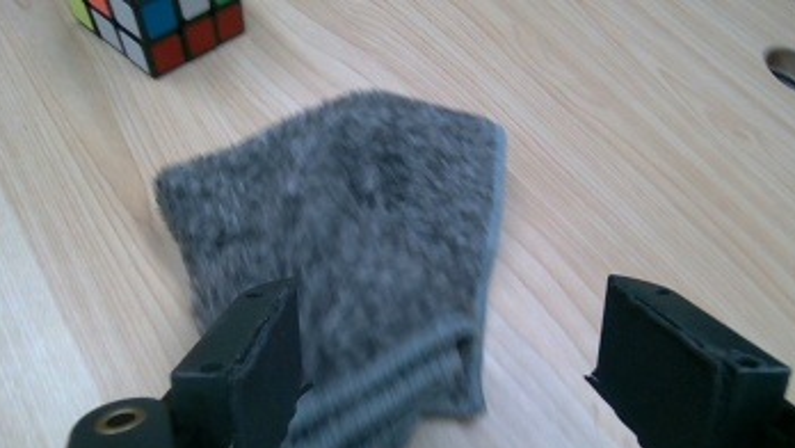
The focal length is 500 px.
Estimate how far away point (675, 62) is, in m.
0.308
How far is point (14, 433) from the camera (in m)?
0.150
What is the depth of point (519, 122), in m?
0.256
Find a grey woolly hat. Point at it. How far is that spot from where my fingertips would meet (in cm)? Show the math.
Where the fingertips would meet: at (447, 312), depth ≈ 11.2 cm
Grey woolly hat: at (348, 241), depth ≈ 16.4 cm
Ahead = object depth - fingertip depth = 16.4 - 11.2 = 5.2 cm
Right of the fingertips ≈ -2.8 cm
Down from the fingertips ≈ -2.0 cm
Straight-line distance = √(ahead² + right² + down²) = √(5.2² + (-2.8)² + (-2.0)²) = 6.2 cm
